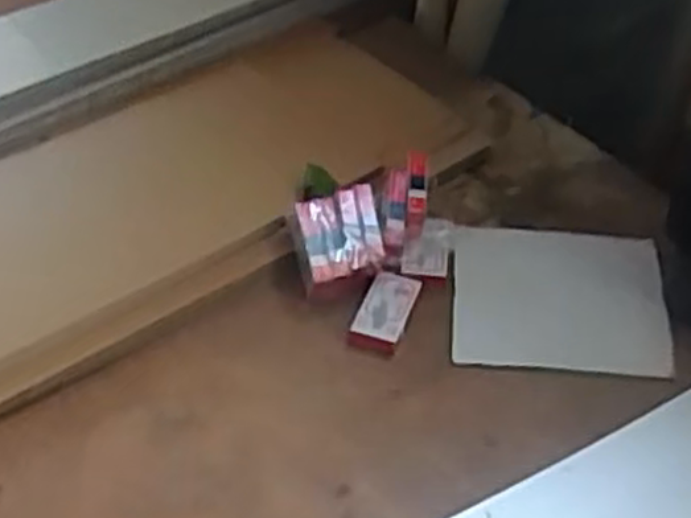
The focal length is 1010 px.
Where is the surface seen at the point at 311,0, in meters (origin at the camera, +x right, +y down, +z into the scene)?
(-0.034, -0.276, 1.100)

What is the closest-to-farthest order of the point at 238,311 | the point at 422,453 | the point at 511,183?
1. the point at 422,453
2. the point at 238,311
3. the point at 511,183

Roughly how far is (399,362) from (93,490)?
23.8cm

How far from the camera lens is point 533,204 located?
2.967ft

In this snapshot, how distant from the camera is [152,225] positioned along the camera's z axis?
929mm

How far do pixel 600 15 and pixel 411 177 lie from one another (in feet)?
0.976

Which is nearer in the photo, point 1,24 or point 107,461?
point 107,461

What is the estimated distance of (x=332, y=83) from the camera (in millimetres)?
961

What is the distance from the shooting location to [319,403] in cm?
73.6

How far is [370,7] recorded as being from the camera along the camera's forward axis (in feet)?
3.677

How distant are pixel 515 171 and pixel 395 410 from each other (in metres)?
0.297

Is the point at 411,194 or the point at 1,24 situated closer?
the point at 411,194

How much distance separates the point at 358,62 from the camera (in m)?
0.982

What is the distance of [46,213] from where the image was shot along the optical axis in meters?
0.911

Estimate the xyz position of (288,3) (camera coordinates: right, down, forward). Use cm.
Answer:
(-5.7, -26.9, 108.4)

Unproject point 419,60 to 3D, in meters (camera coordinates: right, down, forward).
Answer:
(0.083, -0.217, 1.108)

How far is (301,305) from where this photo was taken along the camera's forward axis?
79.5 centimetres

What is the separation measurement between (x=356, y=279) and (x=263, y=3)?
1.315ft

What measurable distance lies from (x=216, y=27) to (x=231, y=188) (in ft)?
0.659

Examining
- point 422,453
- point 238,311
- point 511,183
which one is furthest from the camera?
point 511,183

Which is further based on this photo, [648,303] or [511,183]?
[511,183]

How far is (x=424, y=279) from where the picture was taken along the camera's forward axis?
817 mm

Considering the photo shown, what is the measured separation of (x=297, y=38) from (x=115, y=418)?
0.459m
